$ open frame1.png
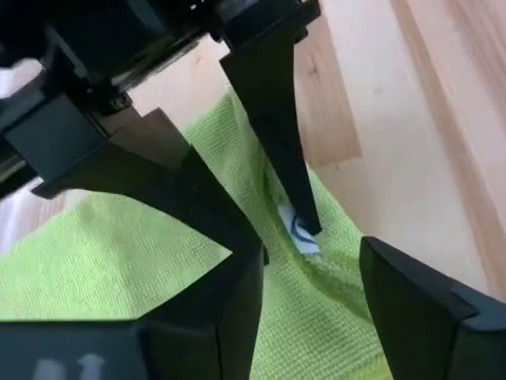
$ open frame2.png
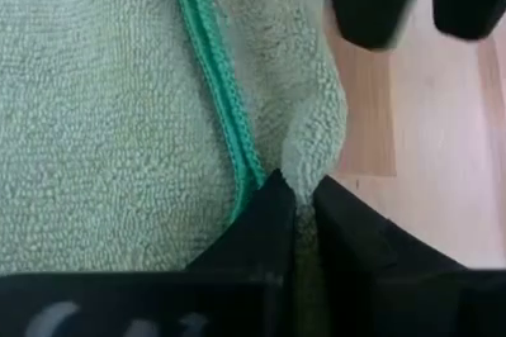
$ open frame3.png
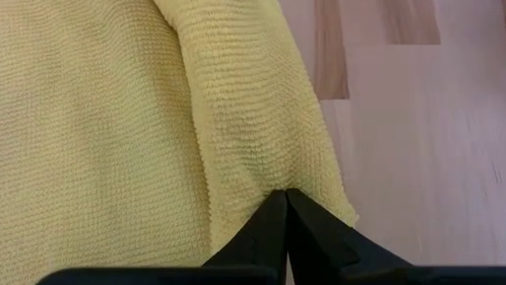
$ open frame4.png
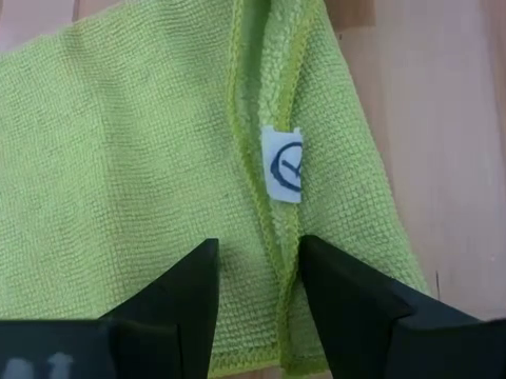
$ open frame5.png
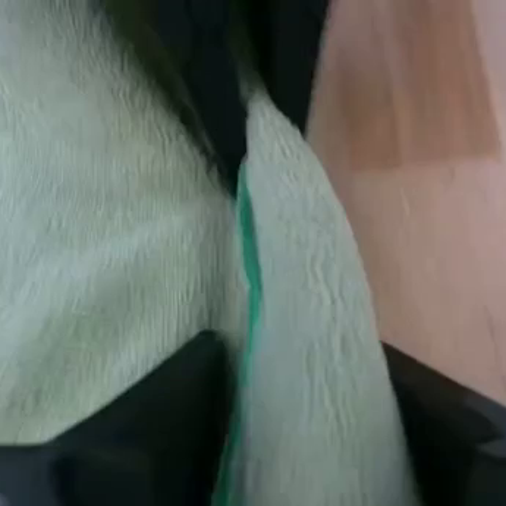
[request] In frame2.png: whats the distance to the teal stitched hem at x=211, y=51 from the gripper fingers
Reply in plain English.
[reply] My estimate: 4.3 cm.
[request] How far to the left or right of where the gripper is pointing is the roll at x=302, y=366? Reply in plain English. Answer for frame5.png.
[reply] Approximately 0.3 cm to the right.
